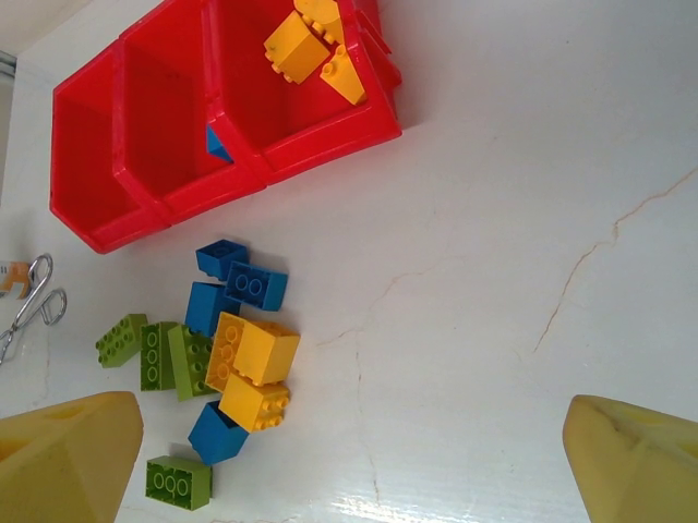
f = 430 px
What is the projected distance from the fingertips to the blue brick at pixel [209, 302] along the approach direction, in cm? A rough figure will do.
approximately 23 centimeters
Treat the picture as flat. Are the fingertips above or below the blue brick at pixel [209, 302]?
below
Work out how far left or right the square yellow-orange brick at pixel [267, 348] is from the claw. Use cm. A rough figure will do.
left by 6 centimeters
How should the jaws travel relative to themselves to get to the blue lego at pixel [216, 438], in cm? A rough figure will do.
left by 11 centimeters, down by 20 centimeters, forward by 17 centimeters
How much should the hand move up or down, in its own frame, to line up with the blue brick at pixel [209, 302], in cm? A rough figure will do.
down by 12 centimeters
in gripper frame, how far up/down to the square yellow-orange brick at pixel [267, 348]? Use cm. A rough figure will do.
down by 13 centimeters
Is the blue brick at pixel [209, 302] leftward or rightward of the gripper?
left
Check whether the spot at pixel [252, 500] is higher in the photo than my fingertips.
no
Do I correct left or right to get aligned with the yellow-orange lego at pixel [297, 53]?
left
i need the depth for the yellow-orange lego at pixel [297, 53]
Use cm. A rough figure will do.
approximately 35 centimeters
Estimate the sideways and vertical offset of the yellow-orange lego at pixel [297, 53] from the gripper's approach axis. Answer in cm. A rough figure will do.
left by 4 centimeters, up by 7 centimeters
